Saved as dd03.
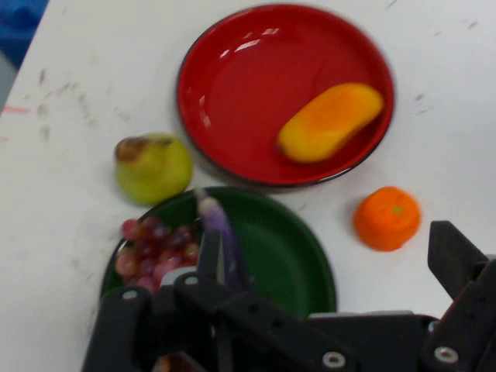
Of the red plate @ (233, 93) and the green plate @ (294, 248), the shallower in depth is the green plate.
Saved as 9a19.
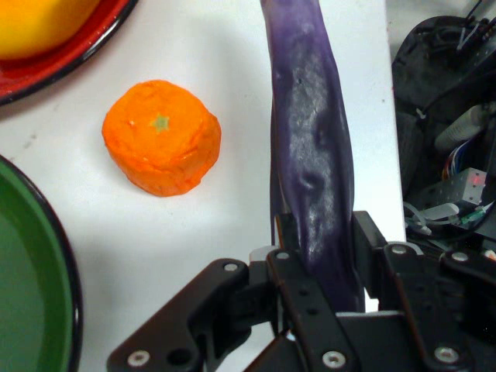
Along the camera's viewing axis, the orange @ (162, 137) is 236 mm out.
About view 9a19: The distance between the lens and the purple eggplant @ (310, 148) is 195 mm.
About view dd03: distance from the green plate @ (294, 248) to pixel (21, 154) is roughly 327 mm
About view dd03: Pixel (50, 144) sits 541 mm from the camera.
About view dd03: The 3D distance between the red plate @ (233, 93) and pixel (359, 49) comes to 152 mm.
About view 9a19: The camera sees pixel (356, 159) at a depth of 290 mm.
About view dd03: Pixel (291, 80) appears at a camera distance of 549 mm.
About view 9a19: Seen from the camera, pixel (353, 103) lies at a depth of 297 mm.
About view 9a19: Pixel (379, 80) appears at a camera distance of 301 mm.
